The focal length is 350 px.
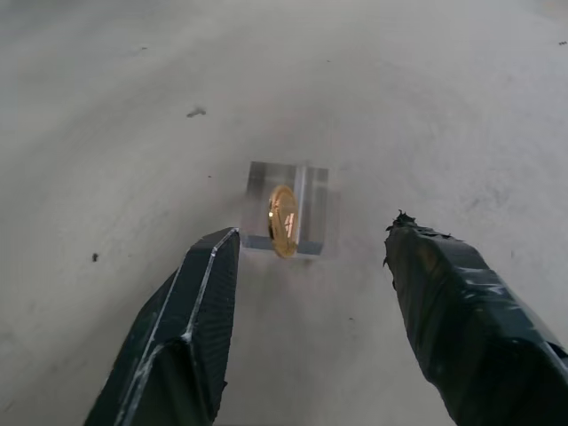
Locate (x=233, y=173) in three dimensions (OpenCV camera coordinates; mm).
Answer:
(-18, -16, 138)

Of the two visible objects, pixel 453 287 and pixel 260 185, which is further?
pixel 260 185

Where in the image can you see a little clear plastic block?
(315, 204)

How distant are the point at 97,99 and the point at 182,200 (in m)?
0.067

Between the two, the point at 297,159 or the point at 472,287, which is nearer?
the point at 472,287

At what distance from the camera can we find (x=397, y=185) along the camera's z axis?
0.136m

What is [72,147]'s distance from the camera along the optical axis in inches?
5.64

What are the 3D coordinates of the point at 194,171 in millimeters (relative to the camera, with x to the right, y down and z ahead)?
(-33, -16, 138)

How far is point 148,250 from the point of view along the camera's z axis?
0.123 m

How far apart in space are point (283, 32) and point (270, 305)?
5.39 inches

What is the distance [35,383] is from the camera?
103 millimetres

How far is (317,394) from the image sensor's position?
0.329ft

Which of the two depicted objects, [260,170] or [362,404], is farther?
[260,170]

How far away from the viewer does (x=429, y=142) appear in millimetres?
147

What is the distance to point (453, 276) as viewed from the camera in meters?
0.068

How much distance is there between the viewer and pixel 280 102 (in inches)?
6.11

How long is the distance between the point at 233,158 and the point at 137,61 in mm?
74

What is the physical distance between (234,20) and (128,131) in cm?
8.3
